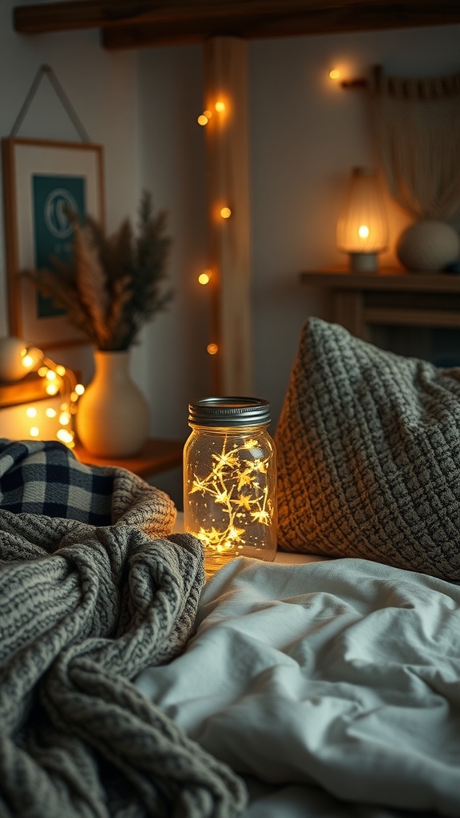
**The metal screw lid on jar @ 229,411 — depth?
(a) 1.1m
(b) 2.5m
(c) 1.7m**
(c)

**Is the mason jar @ 231,479 or is the spot at 421,121 the farther one from the camera?
(a) the spot at 421,121
(b) the mason jar @ 231,479**
(a)

**Which sits in front relative to the camera, the spot at 150,252 or the spot at 161,688?
(a) the spot at 161,688
(b) the spot at 150,252**
(a)

